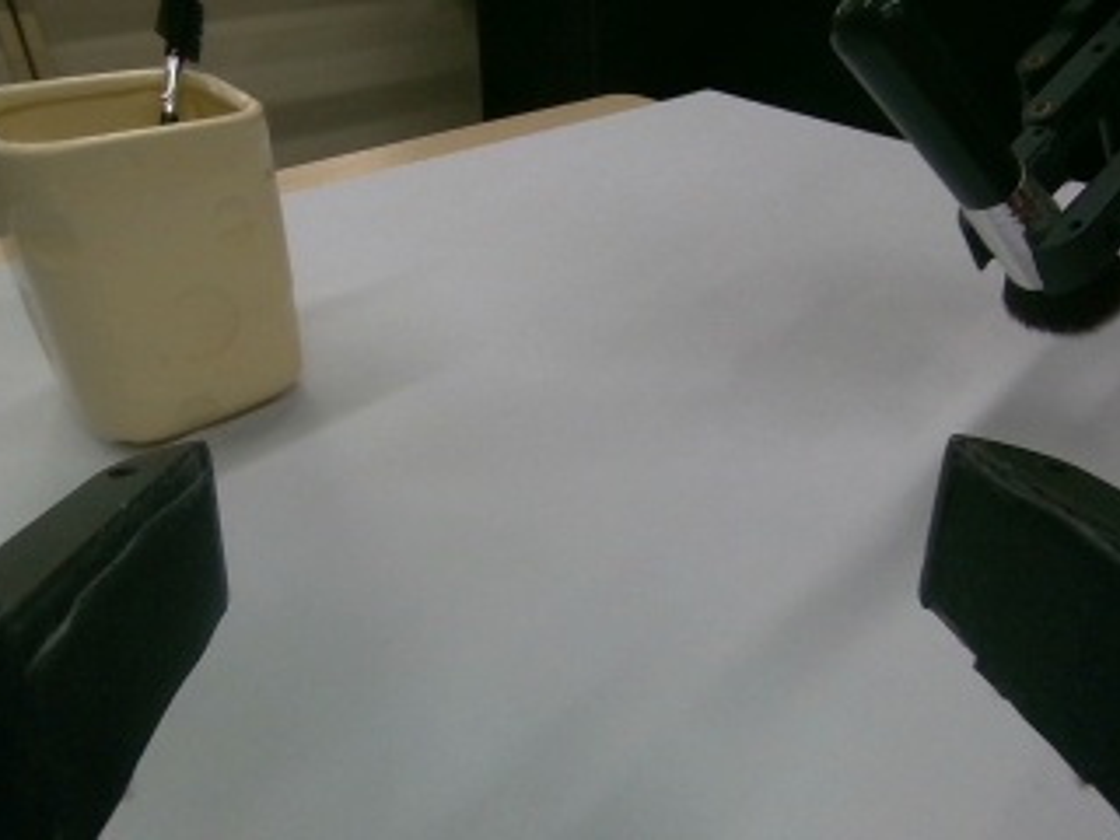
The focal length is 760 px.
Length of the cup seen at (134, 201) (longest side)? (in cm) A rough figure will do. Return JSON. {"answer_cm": 13}
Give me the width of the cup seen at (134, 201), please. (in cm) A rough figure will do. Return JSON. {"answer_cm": 8}
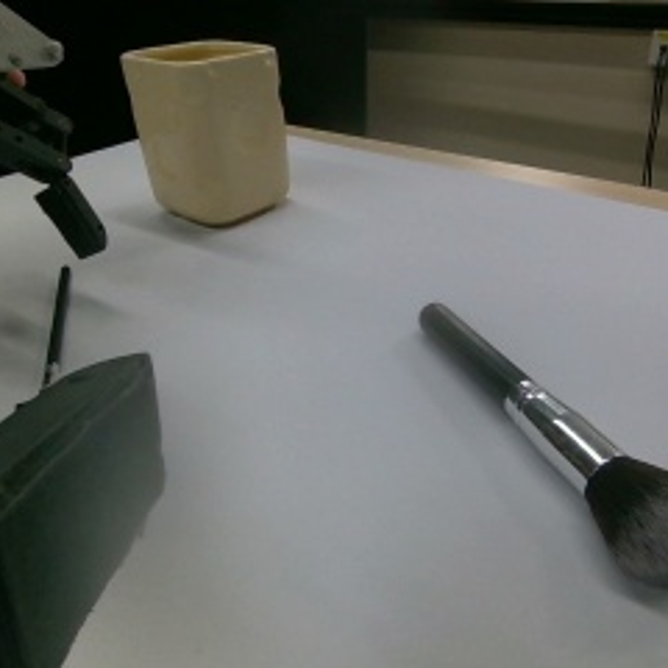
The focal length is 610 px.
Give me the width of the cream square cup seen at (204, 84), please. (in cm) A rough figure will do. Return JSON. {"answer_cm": 10}
